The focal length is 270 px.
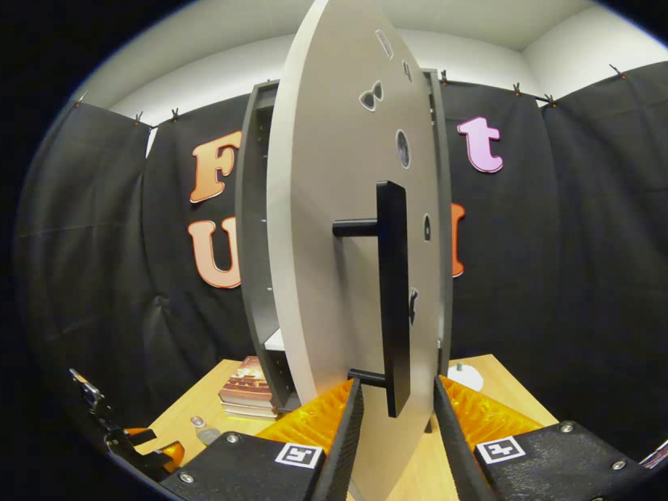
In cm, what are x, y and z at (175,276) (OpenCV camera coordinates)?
(-63.9, 10.3, 88.4)

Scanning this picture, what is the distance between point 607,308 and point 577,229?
390 millimetres

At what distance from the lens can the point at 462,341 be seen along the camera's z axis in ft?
2.942

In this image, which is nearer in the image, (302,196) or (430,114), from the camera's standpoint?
(302,196)

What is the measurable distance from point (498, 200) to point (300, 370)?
1.009 m

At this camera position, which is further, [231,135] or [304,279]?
[231,135]

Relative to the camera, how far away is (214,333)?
919mm

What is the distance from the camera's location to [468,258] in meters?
0.878

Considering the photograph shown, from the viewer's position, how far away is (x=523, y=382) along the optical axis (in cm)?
82.2

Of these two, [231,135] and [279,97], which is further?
[231,135]

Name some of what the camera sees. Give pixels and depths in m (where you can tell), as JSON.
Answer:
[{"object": "cabinet door", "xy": [336, 289]}, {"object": "books", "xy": [245, 387], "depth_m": 0.597}, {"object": "table", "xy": [429, 482]}, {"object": "bottle", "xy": [203, 430]}]

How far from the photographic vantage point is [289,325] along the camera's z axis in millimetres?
125

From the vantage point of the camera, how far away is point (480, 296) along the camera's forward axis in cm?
87.2

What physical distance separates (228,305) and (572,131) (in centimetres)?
163.4

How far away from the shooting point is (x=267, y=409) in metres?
0.556

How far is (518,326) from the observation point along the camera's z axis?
0.832 meters

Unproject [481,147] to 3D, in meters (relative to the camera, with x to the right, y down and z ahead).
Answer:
(0.564, -0.486, 0.840)

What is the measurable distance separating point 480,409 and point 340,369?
8.8 centimetres
